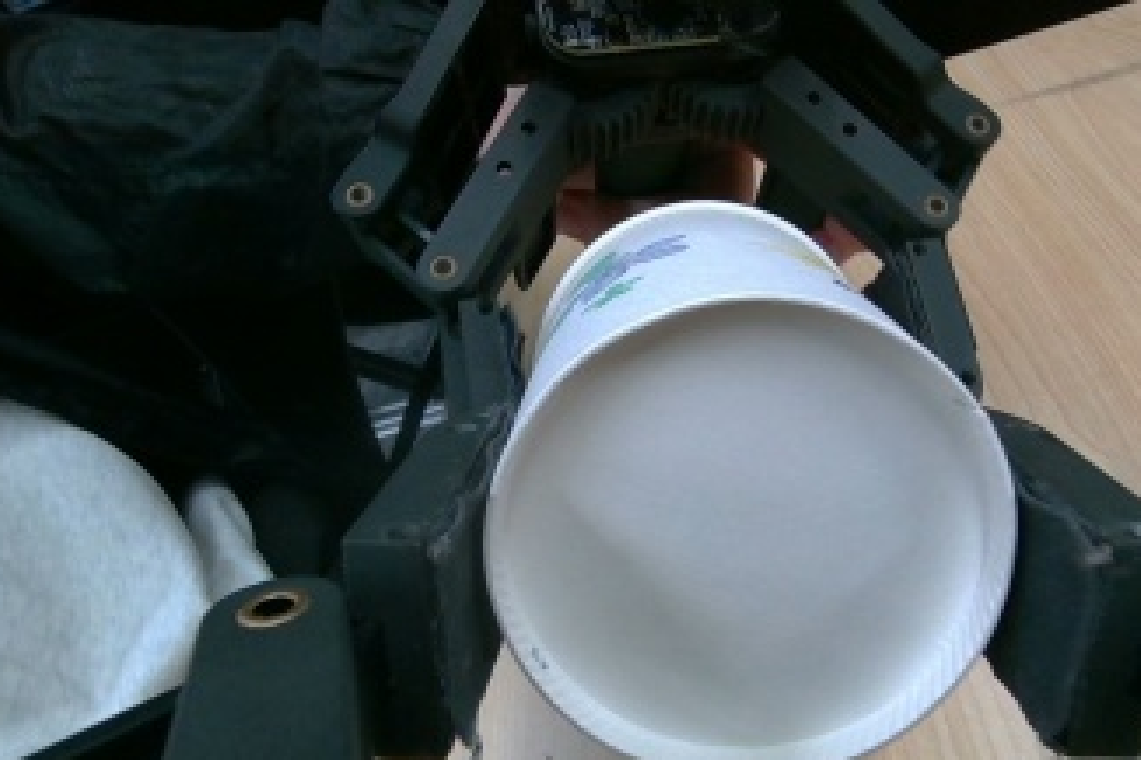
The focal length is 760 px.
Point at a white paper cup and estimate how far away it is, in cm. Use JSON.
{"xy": [754, 499], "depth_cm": 7.6}
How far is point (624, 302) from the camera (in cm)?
7.8
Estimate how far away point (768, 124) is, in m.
0.159
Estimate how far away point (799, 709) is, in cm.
8.0
